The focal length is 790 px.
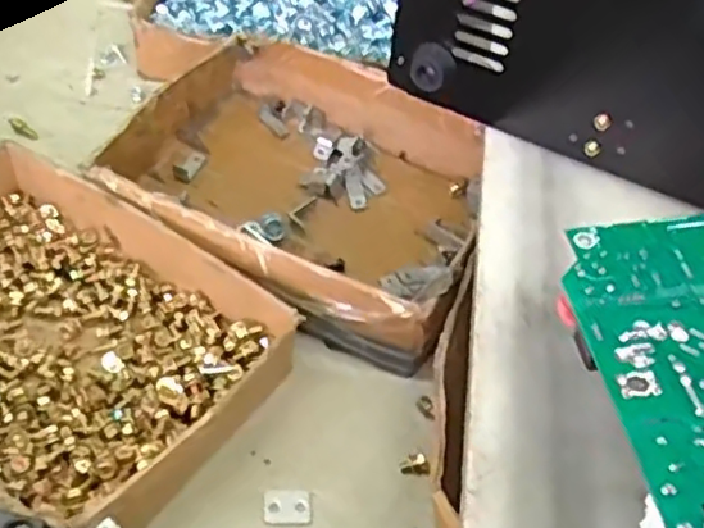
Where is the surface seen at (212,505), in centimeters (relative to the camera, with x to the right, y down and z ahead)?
(-6.6, 11.4, 37.1)

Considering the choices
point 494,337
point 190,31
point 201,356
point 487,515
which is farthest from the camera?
point 190,31

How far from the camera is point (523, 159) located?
1.448 feet

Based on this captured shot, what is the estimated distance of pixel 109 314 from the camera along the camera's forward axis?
0.42 meters

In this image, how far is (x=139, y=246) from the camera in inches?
17.13

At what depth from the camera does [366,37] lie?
57.1cm

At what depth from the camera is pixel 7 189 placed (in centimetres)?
46.1

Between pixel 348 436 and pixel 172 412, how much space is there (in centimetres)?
9.1

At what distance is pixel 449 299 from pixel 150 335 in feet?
0.51

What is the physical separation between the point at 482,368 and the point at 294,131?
0.26m

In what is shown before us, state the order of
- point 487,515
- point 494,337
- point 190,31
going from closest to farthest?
point 487,515 → point 494,337 → point 190,31

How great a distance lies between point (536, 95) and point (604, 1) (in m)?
0.06

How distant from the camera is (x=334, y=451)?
1.287 feet

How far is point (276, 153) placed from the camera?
1.707 ft

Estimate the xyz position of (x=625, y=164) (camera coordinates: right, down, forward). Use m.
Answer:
(0.145, -0.053, 0.428)

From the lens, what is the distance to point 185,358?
15.46 inches

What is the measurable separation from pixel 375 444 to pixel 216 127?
0.25 metres

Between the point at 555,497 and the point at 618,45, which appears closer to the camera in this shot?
the point at 555,497

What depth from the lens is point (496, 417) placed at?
32.3 cm

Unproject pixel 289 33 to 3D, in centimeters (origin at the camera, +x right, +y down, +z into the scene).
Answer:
(-4.5, -16.4, 56.3)

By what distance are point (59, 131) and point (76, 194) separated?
0.381 ft

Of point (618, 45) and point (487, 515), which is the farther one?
point (618, 45)
